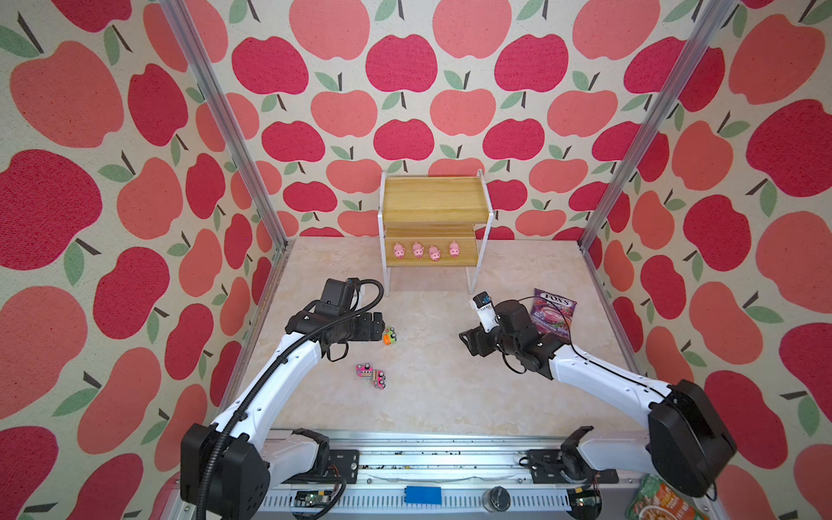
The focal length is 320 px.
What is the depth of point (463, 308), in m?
1.053
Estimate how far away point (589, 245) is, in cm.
125.9
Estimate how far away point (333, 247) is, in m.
1.225
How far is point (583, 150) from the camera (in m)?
0.990
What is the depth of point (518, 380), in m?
0.898
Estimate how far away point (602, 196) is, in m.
1.105
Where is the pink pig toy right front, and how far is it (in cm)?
(417, 249), 95.9 cm
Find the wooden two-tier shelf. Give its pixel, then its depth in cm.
(437, 220), 82.3 cm
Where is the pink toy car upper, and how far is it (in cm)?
(365, 371), 88.2 cm
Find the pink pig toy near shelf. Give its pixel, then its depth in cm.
(454, 248), 96.3 cm
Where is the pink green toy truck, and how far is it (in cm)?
(378, 376), 87.4 cm
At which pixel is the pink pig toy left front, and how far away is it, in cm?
(398, 250), 95.8 cm
